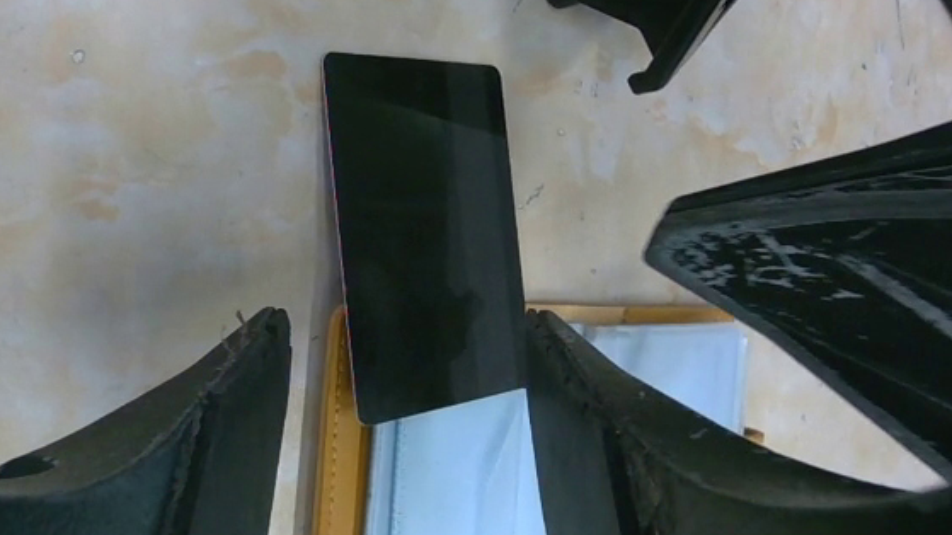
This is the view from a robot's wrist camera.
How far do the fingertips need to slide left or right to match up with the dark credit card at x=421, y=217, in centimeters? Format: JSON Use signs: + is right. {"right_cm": 0.4}
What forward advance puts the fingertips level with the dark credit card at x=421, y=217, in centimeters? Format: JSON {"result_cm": 3.9}
